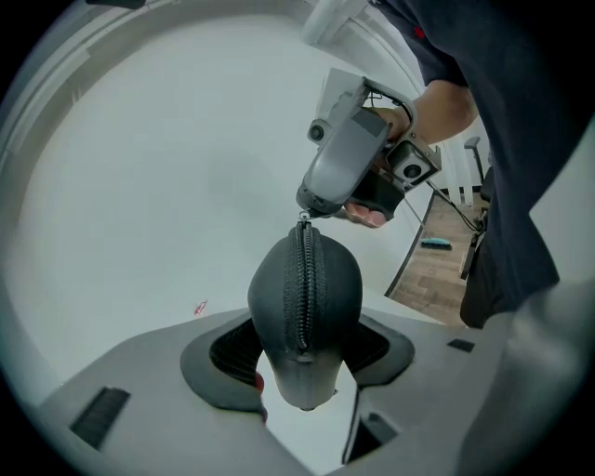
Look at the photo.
Where in the image do you see the black toothed zipper, and how far from the camera (in centimeters)? -> (302, 288), 7 cm
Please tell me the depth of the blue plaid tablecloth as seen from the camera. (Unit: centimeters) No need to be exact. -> I don't see any blue plaid tablecloth in this image.
